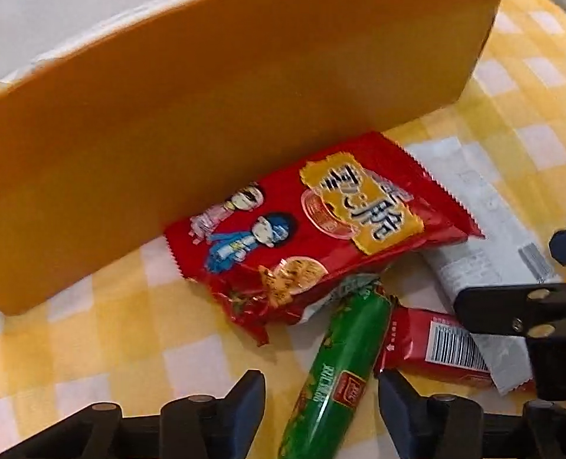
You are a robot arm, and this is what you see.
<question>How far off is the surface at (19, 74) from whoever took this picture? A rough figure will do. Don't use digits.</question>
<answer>eleven inches</answer>
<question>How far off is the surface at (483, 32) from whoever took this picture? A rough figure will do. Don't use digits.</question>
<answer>eight inches</answer>
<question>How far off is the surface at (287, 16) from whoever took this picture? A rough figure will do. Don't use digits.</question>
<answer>six inches</answer>
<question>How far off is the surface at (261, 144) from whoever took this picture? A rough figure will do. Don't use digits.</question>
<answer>eight inches</answer>
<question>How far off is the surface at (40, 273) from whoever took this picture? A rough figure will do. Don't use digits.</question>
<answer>seven inches</answer>
